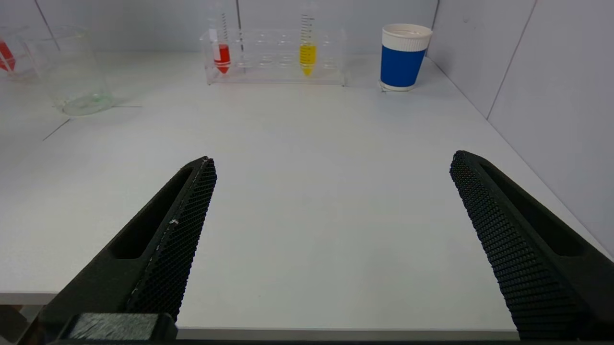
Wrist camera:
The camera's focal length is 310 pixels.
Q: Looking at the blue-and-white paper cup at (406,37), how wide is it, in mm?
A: It measures about 64 millimetres.
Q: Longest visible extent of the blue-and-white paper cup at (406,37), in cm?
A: It's 11.0 centimetres long.
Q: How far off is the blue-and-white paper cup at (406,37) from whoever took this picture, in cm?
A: About 46.0 centimetres from the camera.
